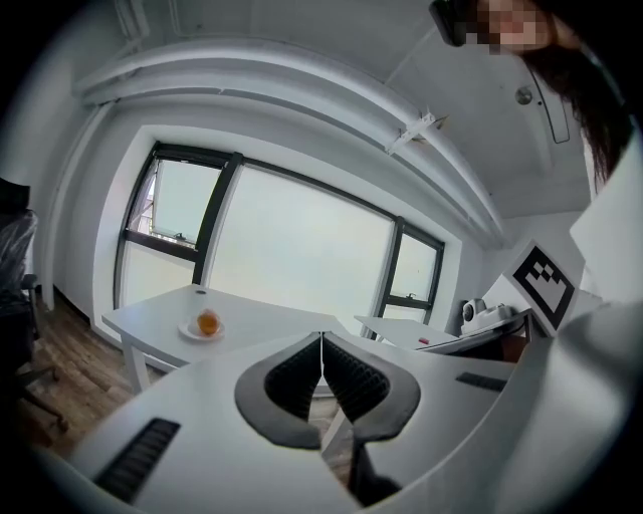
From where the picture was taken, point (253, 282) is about 1181 millimeters away.
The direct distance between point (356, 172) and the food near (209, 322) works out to 1247 millimeters.
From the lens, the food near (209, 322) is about 372 millimeters away.
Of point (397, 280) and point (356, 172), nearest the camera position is point (356, 172).
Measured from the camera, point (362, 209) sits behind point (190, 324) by 1098 millimeters.
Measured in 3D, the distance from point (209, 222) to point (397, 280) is 1883 millimeters.
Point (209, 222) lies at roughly 990 millimeters from the camera.
